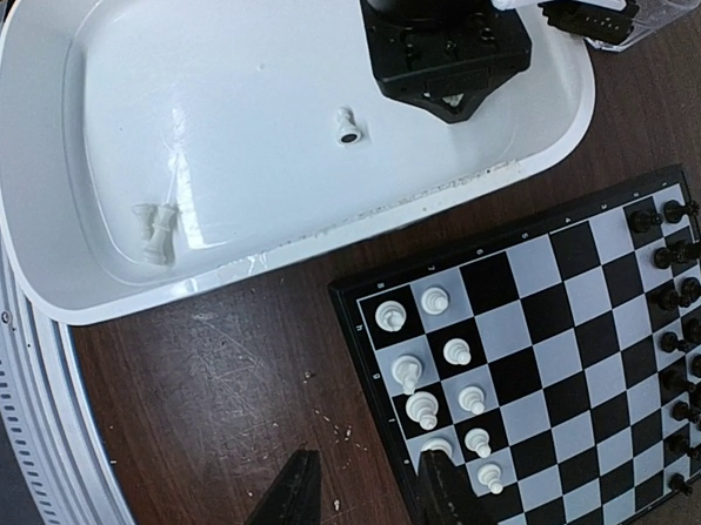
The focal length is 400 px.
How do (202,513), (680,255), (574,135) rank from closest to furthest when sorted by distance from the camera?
1. (574,135)
2. (680,255)
3. (202,513)

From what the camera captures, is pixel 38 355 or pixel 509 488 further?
pixel 38 355

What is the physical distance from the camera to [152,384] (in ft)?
0.843

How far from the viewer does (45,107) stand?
0.732 feet

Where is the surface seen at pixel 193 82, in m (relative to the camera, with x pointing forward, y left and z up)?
(0.251, 0.113, 0.128)

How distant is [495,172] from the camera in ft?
0.548

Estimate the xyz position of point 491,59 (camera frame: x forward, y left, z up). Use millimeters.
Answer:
(132, -53, 78)

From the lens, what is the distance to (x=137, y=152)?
0.253 meters

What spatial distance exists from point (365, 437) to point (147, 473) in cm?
17.8

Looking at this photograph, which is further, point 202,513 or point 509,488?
point 202,513

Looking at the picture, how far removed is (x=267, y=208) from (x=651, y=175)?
273mm

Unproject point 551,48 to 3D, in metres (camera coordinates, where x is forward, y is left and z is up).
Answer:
(0.183, -0.112, 0.121)

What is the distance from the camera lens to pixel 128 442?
258 mm

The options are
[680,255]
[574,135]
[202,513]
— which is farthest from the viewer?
[202,513]

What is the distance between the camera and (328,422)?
252 millimetres

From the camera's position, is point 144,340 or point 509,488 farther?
point 144,340

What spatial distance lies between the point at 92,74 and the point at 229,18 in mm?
125

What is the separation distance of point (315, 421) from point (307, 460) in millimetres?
176

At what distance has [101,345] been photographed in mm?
258

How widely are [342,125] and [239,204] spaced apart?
0.274ft

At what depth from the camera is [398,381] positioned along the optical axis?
233mm

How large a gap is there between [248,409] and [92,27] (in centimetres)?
33.3

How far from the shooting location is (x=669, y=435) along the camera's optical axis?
8.90 inches
